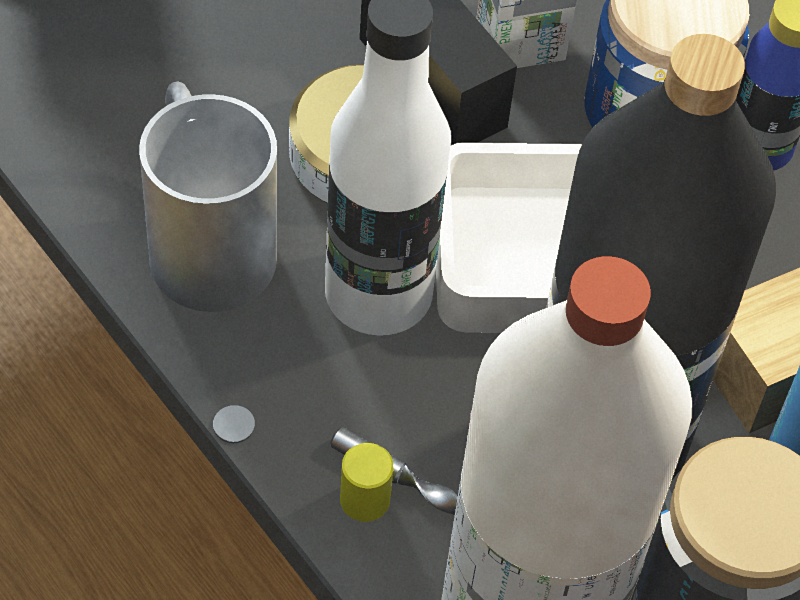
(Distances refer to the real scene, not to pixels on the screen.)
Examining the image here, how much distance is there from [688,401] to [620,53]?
352 millimetres

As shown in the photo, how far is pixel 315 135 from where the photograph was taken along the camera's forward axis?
3.747 feet

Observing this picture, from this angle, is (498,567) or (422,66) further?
(422,66)

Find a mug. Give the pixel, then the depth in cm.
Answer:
[210,233], 105.4 cm

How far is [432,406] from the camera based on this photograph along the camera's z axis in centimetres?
109.0

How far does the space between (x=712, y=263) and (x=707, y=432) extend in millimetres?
237

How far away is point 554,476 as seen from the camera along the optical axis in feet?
2.63

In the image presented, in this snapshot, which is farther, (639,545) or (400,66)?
(400,66)

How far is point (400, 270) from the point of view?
1063 millimetres

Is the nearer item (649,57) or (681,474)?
(681,474)

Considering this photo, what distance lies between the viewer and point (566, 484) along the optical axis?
2.630ft

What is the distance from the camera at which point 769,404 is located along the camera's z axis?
1.07 metres

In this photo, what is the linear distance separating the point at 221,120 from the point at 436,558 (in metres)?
0.26

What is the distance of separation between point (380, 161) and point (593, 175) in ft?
0.48

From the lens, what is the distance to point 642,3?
1.12 metres

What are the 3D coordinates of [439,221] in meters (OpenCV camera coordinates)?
(0.020, -0.041, 1.056)

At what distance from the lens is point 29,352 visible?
7.023ft

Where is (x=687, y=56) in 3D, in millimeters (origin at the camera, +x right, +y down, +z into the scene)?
(116, -99, 826)
